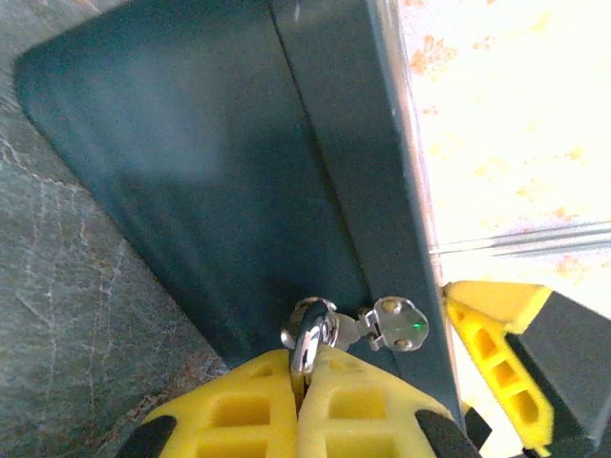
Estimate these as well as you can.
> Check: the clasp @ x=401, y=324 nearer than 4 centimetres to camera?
no
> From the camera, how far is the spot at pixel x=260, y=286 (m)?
I'd say 0.097 metres.
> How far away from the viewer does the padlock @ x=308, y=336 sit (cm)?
Its depth is about 8.2 centimetres.
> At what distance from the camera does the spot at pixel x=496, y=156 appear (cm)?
I'd estimate 54.0 centimetres.
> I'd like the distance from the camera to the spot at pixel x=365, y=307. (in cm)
I'd estimate 9.5 centimetres.
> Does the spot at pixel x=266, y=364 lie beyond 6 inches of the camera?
no
